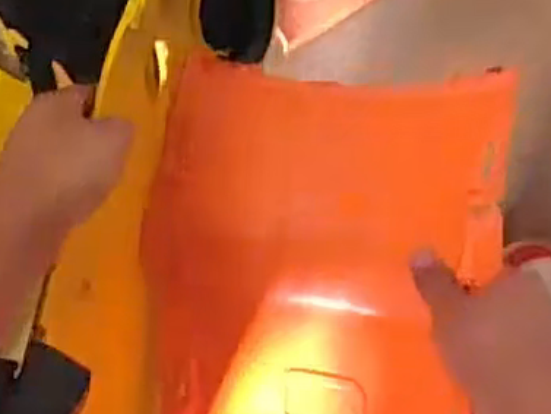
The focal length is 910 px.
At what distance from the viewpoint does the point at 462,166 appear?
0.620 meters

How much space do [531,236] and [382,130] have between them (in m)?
0.322

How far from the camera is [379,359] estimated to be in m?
0.666

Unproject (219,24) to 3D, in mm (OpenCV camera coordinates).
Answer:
(-47, -157, 775)

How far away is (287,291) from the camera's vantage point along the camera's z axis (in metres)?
0.675

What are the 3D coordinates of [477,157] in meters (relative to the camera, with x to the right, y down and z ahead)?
(0.128, -0.033, 0.613)

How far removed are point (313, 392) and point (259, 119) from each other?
201 millimetres

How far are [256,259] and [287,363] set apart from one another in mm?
79

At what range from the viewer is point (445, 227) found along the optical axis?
632 mm

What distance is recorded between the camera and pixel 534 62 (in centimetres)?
109.0

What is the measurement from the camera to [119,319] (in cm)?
61.9

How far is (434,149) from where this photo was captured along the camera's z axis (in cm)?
62.7

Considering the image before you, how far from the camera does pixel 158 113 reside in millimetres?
651

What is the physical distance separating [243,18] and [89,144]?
32.7cm

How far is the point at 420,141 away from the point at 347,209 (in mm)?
69

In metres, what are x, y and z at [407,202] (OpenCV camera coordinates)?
(0.087, -0.004, 0.638)

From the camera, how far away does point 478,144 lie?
0.615 meters
